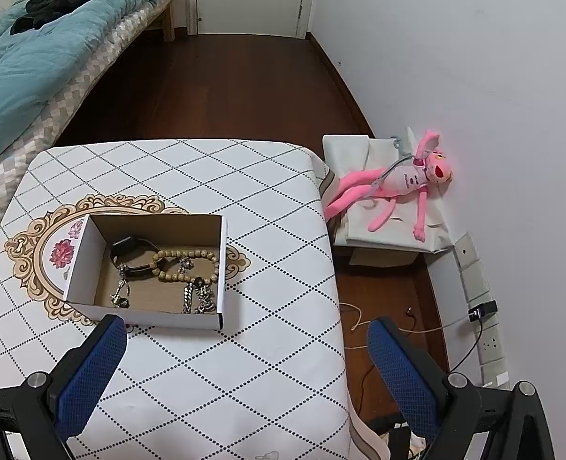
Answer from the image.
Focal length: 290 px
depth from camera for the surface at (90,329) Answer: 0.289 metres
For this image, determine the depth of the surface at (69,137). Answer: 1.042 metres
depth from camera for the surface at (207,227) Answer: 0.347 metres
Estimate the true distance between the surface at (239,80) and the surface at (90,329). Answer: 1.504 metres
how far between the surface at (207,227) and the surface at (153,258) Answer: 0.078 metres
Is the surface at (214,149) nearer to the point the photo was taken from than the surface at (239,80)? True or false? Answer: true
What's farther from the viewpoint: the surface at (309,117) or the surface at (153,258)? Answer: the surface at (309,117)
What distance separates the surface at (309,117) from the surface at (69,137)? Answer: 1.177 metres
